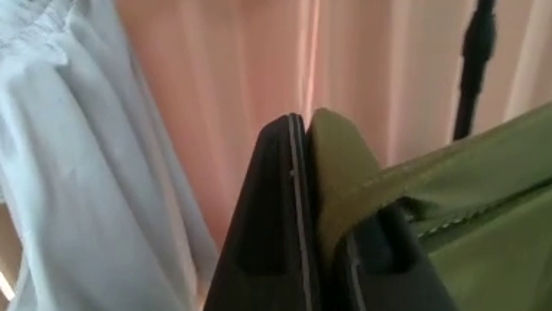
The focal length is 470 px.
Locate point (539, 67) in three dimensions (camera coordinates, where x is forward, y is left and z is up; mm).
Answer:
(1105, -619, 209)

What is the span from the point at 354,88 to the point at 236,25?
0.930ft

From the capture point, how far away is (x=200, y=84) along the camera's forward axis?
73.3 centimetres

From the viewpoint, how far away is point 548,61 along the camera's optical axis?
1.111 meters

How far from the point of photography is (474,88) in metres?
0.544

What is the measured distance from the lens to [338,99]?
891 millimetres

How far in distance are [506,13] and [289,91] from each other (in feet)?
1.644

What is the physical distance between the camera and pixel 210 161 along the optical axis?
32.38 inches

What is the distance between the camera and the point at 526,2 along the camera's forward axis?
971mm

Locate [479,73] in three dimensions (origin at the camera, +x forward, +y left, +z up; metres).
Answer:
(0.529, -0.228, 0.093)

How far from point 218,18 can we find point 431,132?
1.897 feet

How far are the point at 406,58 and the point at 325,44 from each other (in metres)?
0.192

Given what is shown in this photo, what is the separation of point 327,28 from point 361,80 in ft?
0.468

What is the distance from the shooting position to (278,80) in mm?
811

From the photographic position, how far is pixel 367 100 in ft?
3.036

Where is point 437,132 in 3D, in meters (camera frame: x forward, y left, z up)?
(1.061, -0.361, 0.054)

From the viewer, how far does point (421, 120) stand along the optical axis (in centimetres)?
101.8
